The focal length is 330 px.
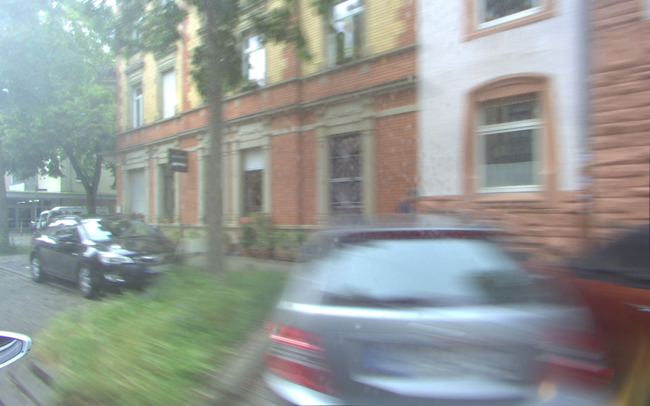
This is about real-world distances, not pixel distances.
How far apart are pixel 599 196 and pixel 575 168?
2.07 ft

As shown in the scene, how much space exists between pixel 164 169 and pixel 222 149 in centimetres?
1078

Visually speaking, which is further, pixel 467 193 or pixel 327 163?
pixel 327 163

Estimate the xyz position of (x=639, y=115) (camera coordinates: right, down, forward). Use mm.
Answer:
(5150, -1481, 5448)

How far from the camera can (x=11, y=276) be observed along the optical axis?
26.5 feet

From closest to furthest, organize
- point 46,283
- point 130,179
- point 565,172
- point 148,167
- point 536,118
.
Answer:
1. point 565,172
2. point 536,118
3. point 46,283
4. point 148,167
5. point 130,179

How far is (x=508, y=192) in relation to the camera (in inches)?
272

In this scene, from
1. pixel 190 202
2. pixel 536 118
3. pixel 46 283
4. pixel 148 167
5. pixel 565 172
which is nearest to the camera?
pixel 565 172

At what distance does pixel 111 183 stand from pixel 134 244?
1373 inches

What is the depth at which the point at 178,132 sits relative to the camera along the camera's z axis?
1295cm

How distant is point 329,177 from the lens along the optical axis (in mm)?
9255

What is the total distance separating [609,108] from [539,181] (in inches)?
63.0

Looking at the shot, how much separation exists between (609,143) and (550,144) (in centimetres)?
89

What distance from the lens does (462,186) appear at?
721cm

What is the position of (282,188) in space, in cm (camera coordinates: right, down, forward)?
(-128, -61, 995)

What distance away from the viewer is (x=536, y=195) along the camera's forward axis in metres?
6.56

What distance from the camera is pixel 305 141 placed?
9666mm

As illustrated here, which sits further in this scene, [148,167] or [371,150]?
[148,167]

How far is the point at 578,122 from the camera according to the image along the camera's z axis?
6.09 meters

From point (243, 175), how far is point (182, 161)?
2.80 meters

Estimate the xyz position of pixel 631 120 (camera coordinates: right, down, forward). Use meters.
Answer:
(5.07, -1.41, 5.50)

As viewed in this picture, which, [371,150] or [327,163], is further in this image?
[327,163]

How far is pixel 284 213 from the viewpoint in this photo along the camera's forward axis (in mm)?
9911
